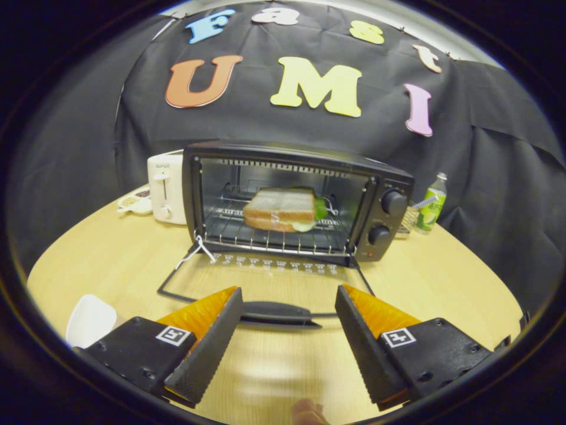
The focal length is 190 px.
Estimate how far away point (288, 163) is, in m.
0.23
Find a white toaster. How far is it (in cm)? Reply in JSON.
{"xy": [165, 163], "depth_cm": 29.2}
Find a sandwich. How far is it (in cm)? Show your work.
Location: (280, 210)
Edges: (243, 210), (316, 210)
Size in the image = 316 − 243 = 73 px
Actual size ≈ 10.4 cm
Depth = focal length × actual size ÷ size in the image = 190 × 10.4 ÷ 73 = 27.1 cm
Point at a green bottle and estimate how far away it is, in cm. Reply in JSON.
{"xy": [430, 211], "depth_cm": 44.4}
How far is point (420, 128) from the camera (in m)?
0.62
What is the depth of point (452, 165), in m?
0.71
